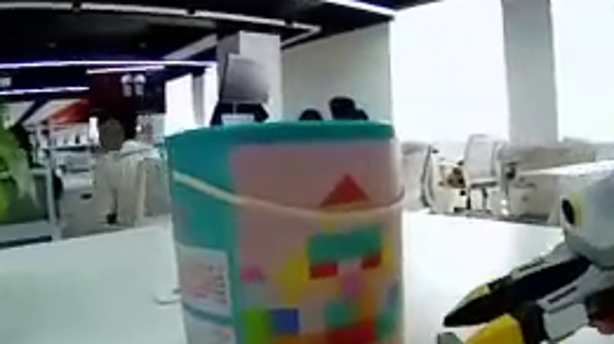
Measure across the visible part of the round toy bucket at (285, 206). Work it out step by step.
Actual size ~ 17.3 cm
Edges: (178, 267), (401, 252)
Size in pixels = sqrt((401 - 178)**2 + (267 - 252)**2) = 224 px
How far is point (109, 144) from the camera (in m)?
2.596
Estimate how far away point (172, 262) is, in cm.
79.9
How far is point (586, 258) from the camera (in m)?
0.371
